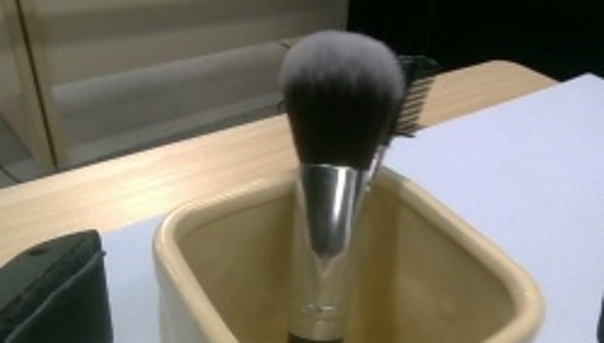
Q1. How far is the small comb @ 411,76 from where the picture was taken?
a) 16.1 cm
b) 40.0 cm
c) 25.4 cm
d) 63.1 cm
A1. a

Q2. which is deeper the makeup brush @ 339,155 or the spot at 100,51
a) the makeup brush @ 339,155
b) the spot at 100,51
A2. b

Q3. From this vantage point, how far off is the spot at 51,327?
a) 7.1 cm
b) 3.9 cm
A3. a

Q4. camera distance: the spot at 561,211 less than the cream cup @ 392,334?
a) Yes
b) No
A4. b

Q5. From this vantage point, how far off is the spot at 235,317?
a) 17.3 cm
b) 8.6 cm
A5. a

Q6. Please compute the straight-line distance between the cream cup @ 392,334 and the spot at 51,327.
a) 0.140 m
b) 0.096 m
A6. a

